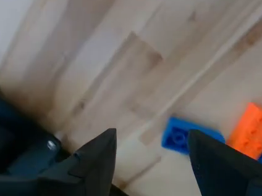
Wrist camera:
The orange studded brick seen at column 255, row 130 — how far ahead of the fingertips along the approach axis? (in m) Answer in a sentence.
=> Only counting the approach direction, the orange studded brick seen at column 255, row 130 is forward of the fingertip plane by 0.093 m.
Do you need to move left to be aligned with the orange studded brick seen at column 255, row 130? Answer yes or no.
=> No
